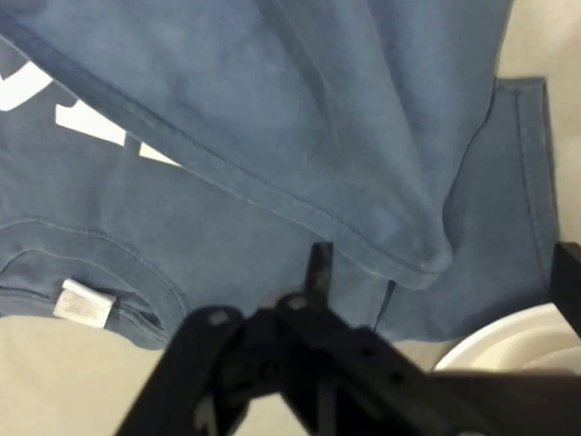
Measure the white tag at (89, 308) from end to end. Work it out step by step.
Real size ≈ 3.5 cm
Endpoints: (59, 296), (108, 316)
Size in the image = √((108 - 59)² + (316 - 296)²) = 53 px
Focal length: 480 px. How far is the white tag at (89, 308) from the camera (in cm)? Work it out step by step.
Depth = focal length · real size / size in the image = 480 · 3.5 / 53 = 31.7 cm
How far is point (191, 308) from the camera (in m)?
0.346
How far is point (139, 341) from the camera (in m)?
0.357
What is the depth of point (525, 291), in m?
0.332
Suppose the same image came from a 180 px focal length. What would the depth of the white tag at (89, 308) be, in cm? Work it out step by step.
Depth = focal length · real size / size in the image = 180 · 3.5 / 53 = 11.9 cm
